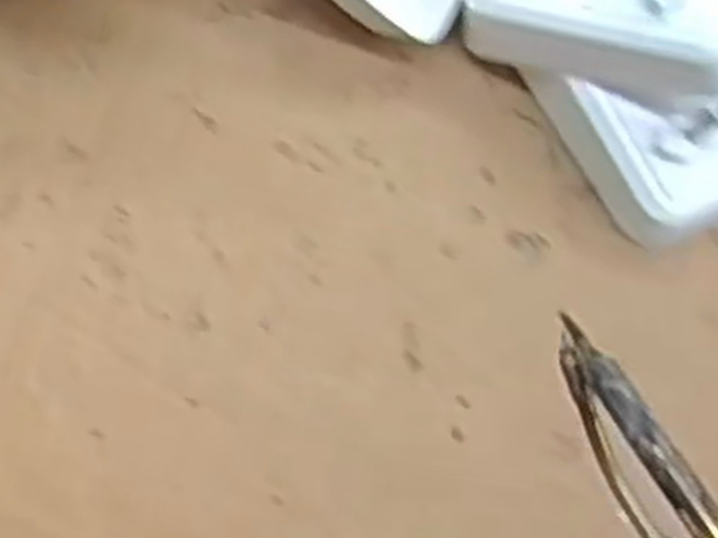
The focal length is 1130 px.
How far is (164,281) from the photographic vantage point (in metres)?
0.377

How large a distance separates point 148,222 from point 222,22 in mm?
81

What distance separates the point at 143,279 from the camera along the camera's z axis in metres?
0.375

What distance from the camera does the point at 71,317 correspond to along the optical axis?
366 millimetres

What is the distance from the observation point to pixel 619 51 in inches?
15.56

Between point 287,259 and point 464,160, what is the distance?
0.248 feet

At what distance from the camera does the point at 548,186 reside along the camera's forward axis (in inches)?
16.64

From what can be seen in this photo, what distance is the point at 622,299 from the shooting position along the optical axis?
1.363 feet

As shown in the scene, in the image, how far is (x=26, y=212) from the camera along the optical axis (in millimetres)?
369

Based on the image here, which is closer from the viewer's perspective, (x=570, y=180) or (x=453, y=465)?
(x=453, y=465)

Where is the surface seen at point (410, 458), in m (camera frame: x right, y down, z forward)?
(0.015, 0.060, 0.382)

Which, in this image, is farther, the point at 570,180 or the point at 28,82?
the point at 570,180

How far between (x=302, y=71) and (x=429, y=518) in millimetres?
158

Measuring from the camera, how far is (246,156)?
0.396 meters

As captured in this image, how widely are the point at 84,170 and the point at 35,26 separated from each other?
0.058 m

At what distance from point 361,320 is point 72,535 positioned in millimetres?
118

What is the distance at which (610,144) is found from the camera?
409mm

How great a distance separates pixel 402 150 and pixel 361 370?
0.265 feet

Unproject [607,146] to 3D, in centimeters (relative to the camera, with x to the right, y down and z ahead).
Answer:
(8.2, -4.3, 40.9)

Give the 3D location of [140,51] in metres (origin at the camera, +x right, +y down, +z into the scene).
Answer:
(-0.077, -0.077, 0.390)
